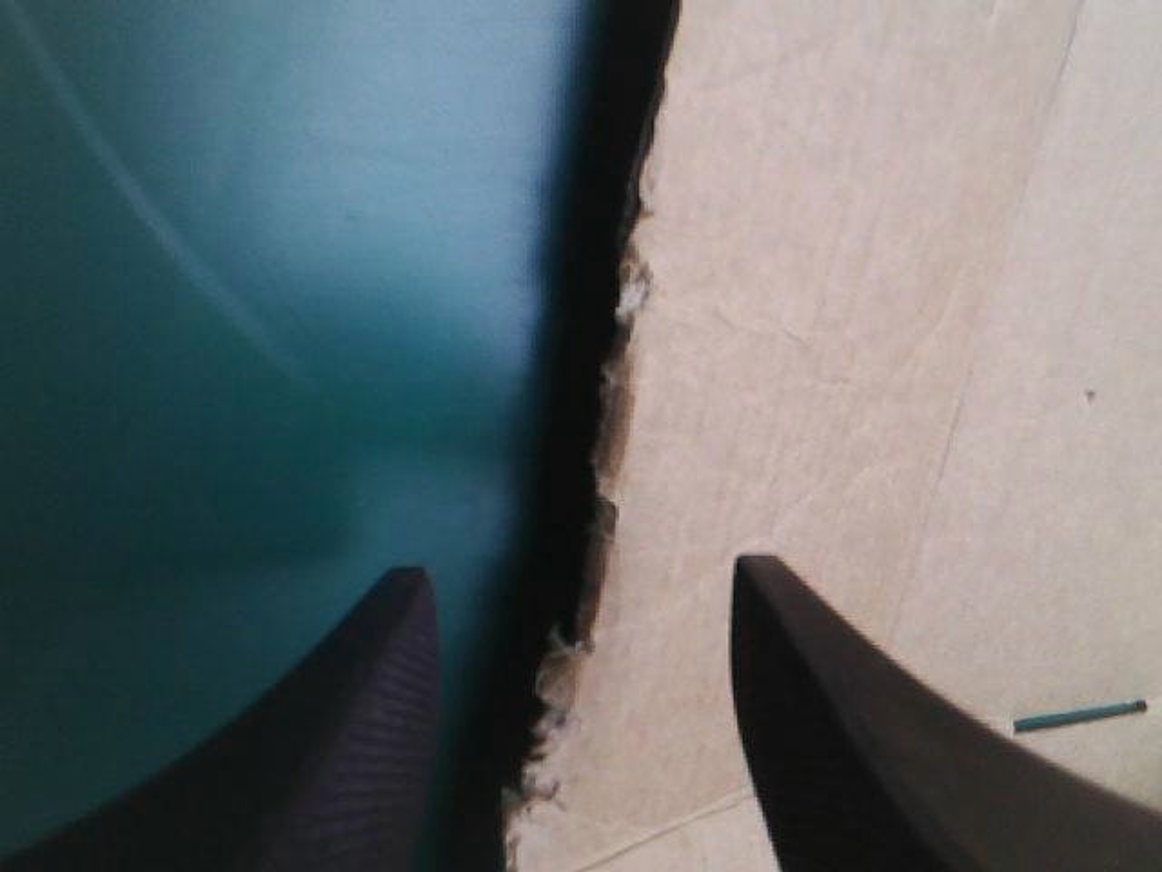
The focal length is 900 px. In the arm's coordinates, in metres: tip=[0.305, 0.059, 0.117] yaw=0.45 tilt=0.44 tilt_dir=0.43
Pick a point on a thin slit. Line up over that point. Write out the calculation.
Thin slit: at (1081, 716)
Where the gripper would land: (481, 502)
Offset right in the image ≈ 0.173 m
Offset up in the image ≈ -0.110 m
Image right, in the arm's axes = (cos(yaw), sin(yaw)) = (cos(0.45), sin(0.45)) = (0.900, 0.435)
Image up, in the arm's axes = (-sin(yaw), cos(yaw)) = (-0.435, 0.900)
Move = offset right × image right + offset up × image up = 0.173 × (0.900, 0.435) + (-0.110) × (-0.435, 0.900) = (0.204, -0.024) m
New position = tip + move = (0.305, 0.059) + (0.204, -0.024) = (0.509, 0.035) m
Distance to move = √(0.204² + (-0.024)²) = 0.205 m
Already lined up (within 0.02 m)? 0.205 ≥ 0.02, so no
